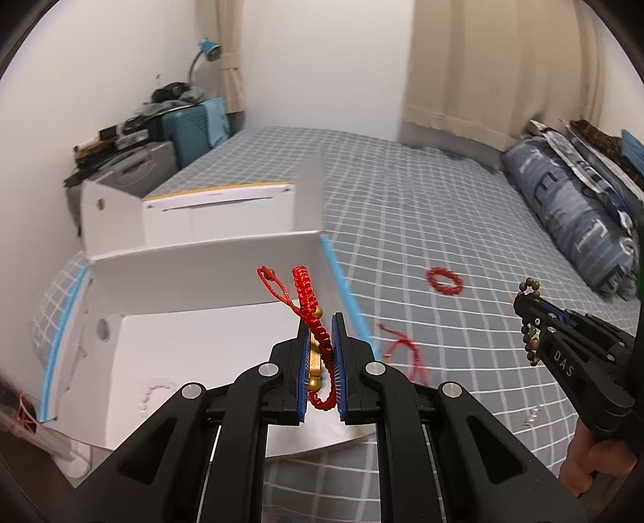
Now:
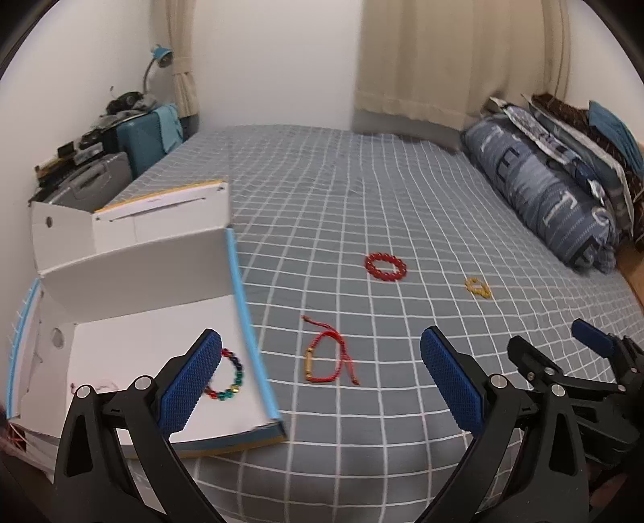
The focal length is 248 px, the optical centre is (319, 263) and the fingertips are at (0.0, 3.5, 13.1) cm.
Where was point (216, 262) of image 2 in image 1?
[302, 265]
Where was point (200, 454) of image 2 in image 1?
[278, 458]
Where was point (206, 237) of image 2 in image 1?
[297, 241]
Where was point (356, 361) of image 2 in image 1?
[428, 368]
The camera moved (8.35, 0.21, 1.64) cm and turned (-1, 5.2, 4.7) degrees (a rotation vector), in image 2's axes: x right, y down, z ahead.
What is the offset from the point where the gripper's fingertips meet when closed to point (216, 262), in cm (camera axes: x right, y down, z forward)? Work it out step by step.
In image 1: (302, 265)
Lens distortion: too large to triangulate
Depth ≈ 31.0 cm
Right of the camera ≈ -13.8 cm
Down from the camera ≈ -0.2 cm
Offset = (right, down, depth) − fingertips = (-13.8, -0.2, 31.0) − (0.0, 3.5, 13.1) = (-13.8, -3.7, 17.9) cm
Between the fingers? no
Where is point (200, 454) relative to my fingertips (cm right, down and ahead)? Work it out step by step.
In image 1: (278, 458)
Lens distortion: too large to triangulate
Depth ≈ 16.8 cm
Right of the camera ≈ -11.8 cm
Down from the camera ≈ 18.8 cm
Offset = (right, down, depth) − fingertips = (-11.8, 18.8, 16.8) − (0.0, 3.5, 13.1) = (-11.8, 15.3, 3.7) cm
Between the fingers? no
